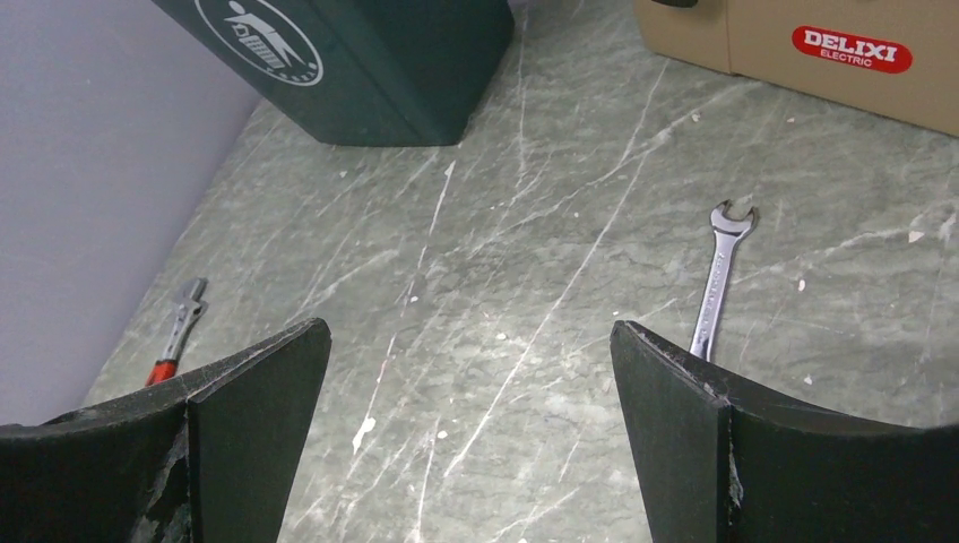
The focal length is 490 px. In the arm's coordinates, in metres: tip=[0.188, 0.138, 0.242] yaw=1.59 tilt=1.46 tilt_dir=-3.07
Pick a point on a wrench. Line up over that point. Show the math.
Wrench: pixel (719, 276)
Going straight down, the gripper lands at: (641, 470)
Gap right in the image ~ 0.079 m
Gap up in the image ~ 0.128 m
Image right, in the arm's axes = (cos(yaw), sin(yaw)) = (cos(1.59), sin(1.59)) = (-0.019, 1.000)
Image up, in the arm's axes = (-sin(yaw), cos(yaw)) = (-1.000, -0.019)
Move = gap right * image right + gap up * image up = 0.079 * (-0.019, 1.000) + 0.128 * (-1.000, -0.019) = (-0.130, 0.077) m
New position = tip + move = (0.188, 0.138) + (-0.130, 0.077) = (0.058, 0.215) m
Length of the move = sqrt((-0.130)**2 + 0.077**2) = 0.151 m
Lined up already (within 0.02 m)? 0.151 >= 0.02, so no
